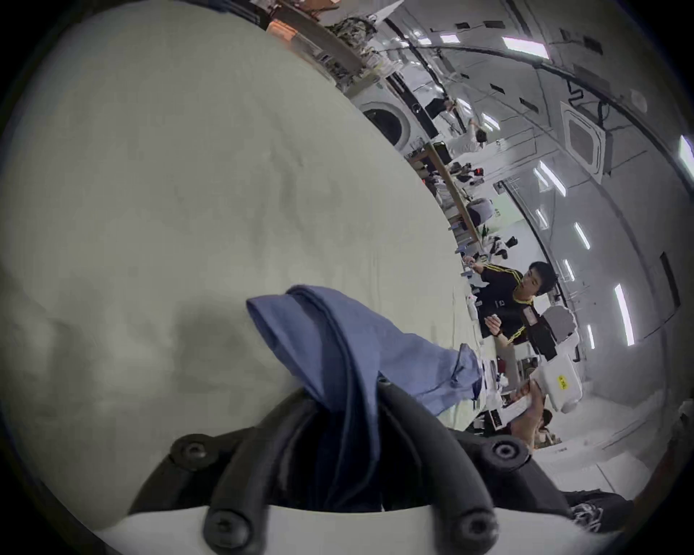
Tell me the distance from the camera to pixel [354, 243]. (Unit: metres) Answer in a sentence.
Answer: I'd say 0.297 meters.
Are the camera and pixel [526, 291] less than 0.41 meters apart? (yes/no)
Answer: no
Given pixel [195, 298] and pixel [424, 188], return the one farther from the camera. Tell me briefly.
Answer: Pixel [424, 188], I'd say.
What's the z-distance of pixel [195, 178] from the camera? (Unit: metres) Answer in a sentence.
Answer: The camera is 0.133 meters from pixel [195, 178].
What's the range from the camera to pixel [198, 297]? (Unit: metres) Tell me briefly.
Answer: Somewhere near 0.122 meters.
